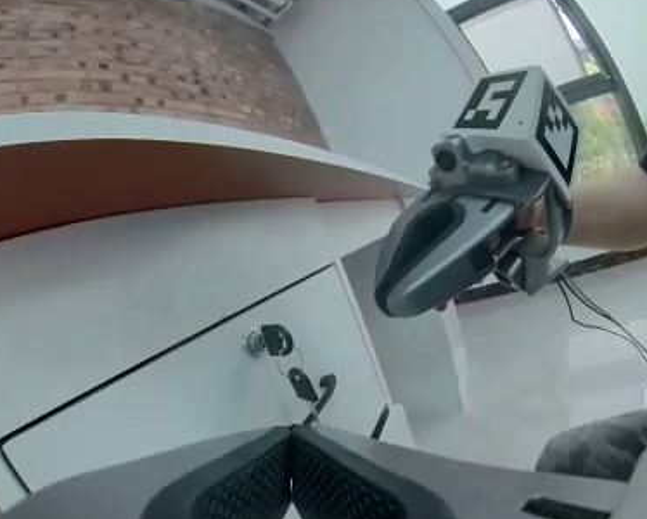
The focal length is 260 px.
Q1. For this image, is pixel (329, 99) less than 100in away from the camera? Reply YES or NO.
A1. YES.

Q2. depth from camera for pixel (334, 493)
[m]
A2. Around 0.069m.

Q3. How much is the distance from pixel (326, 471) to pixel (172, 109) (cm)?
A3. Around 119.0cm.

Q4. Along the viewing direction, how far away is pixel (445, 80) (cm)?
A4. Around 149.6cm.

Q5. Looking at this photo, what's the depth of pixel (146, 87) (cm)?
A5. Around 79.0cm.

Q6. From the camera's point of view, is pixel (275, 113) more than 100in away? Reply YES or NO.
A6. NO.

